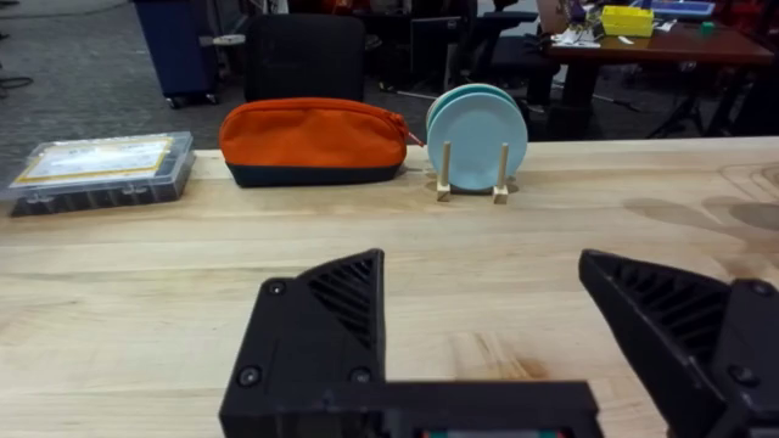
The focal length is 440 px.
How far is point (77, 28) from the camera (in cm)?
460.5
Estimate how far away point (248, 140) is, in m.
0.553
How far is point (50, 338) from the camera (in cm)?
37.9
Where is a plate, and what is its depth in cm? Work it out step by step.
Location: (480, 122)
Edge pixels: (429, 141), (526, 141)
Size in pixels = 526 − 429 = 97 px
Real size ≈ 11.1 cm
Depth = focal length × real size ÷ size in pixels = 440 × 11.1 ÷ 97 = 50.4 cm
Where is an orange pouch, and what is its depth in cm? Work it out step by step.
Location: (307, 140)
Edge pixels: (220, 144), (404, 137)
Size in pixels = √((404 − 220)² + (144 − 137)²) = 184 px
Real size ≈ 23.1 cm
Depth = focal length × real size ÷ size in pixels = 440 × 23.1 ÷ 184 = 55.2 cm
